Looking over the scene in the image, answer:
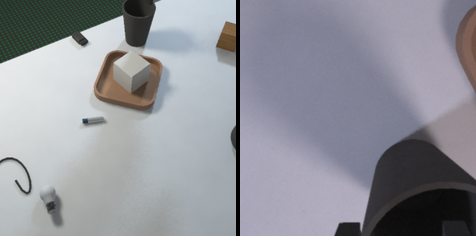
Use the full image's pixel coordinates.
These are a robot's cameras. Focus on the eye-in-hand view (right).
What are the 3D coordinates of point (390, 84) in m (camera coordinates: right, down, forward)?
(0.023, -0.023, 0.246)

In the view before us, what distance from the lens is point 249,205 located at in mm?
268

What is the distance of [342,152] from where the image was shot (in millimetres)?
258

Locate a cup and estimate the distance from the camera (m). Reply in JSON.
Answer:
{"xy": [417, 226], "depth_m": 0.247}

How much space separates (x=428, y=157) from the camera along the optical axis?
0.202 m

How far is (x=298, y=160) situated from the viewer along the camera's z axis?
260mm

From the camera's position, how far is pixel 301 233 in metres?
0.273

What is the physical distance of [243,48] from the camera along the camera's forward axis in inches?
9.50

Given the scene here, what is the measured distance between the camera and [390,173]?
19.8 cm

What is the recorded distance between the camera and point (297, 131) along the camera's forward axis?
10.02 inches
